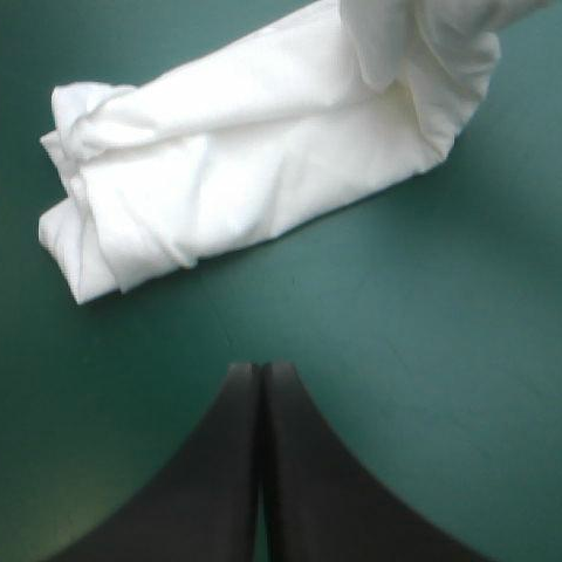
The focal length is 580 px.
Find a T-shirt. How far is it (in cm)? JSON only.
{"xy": [254, 164], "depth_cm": 35.3}
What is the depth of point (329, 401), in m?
0.338
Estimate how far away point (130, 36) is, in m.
0.402
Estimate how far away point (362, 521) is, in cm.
6.5
